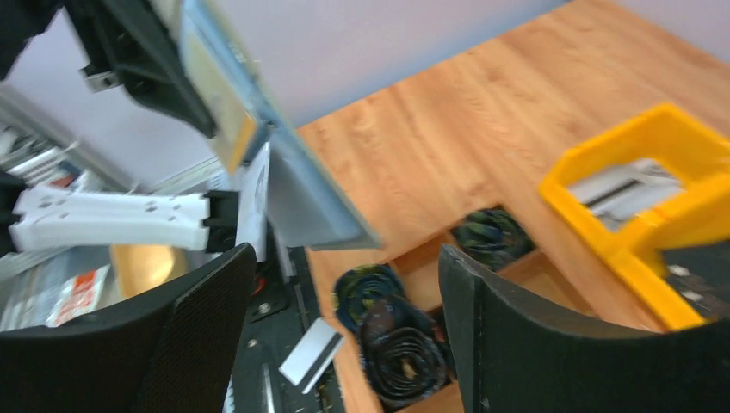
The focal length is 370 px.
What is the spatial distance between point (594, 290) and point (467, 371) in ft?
1.351

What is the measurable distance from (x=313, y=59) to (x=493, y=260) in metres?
0.501

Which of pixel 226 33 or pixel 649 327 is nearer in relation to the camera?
pixel 226 33

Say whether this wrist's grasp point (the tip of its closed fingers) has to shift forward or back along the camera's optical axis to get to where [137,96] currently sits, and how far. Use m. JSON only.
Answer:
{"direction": "forward", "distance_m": 0.087}

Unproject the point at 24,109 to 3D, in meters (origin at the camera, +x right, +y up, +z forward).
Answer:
(-0.551, 0.155, 0.600)

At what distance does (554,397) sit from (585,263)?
46.7 cm

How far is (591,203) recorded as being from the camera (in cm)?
47.8

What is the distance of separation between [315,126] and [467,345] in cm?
69.6

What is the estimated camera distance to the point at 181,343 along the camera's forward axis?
88mm

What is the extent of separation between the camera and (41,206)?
0.407 meters

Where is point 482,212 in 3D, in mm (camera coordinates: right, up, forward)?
(151, -11, 463)

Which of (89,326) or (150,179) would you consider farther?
(150,179)

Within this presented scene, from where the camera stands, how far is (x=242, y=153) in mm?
197

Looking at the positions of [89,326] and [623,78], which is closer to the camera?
[89,326]

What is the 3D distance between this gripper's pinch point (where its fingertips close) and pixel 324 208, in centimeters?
4.0

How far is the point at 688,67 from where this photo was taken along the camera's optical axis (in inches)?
22.49

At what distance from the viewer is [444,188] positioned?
0.583 metres

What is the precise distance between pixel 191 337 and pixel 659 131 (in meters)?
0.582

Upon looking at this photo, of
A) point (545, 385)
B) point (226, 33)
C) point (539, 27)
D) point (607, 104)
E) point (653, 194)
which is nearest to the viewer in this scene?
point (545, 385)

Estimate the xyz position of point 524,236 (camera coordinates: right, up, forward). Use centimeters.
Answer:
(19.4, -3.8, 44.0)

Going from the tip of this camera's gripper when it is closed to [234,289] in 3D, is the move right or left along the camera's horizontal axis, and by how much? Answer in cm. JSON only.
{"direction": "left", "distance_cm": 3.7}

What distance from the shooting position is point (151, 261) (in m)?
0.664

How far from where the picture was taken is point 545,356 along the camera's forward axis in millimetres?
64

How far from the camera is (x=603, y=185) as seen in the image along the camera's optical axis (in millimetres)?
489

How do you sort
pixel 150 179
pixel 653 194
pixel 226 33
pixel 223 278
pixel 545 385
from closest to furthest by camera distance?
pixel 545 385
pixel 223 278
pixel 226 33
pixel 653 194
pixel 150 179

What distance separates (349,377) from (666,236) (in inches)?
15.93

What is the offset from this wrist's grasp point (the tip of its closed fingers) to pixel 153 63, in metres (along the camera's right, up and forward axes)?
(-0.119, 0.105, 0.072)
